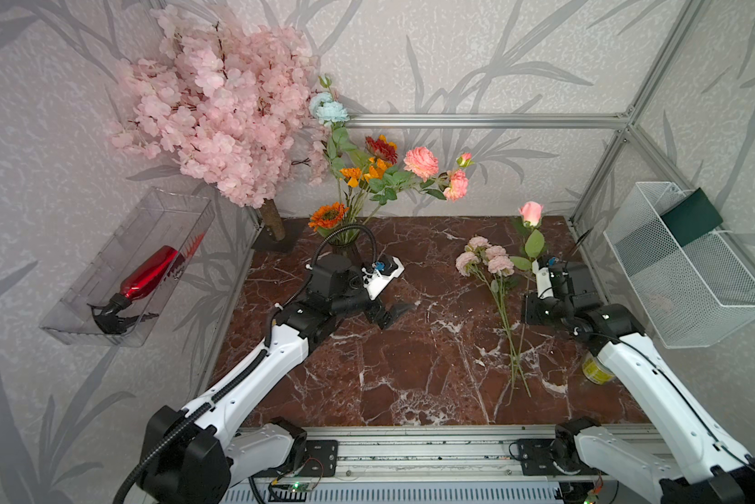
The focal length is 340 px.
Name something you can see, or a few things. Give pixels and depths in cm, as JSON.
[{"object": "white wire mesh basket", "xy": [704, 296], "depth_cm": 61.3}, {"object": "dark green card", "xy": [694, 216], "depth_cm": 73.3}, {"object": "dark glass vase", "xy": [340, 255], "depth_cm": 63.7}, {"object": "pink cherry blossom tree", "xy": [252, 132], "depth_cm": 80.7}]
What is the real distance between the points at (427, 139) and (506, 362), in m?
0.69
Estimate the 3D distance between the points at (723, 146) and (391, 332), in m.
0.88
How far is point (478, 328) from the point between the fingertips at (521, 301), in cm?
19.8
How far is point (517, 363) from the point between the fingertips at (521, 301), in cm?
19.8
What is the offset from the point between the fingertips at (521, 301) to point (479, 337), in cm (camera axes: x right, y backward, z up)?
-6.9, -14.0, -12.3
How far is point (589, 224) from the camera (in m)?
1.22
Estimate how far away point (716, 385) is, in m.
0.73
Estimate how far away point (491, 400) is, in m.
0.83
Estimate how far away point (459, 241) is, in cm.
117.2
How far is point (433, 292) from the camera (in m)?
1.03
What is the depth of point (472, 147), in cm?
107.0
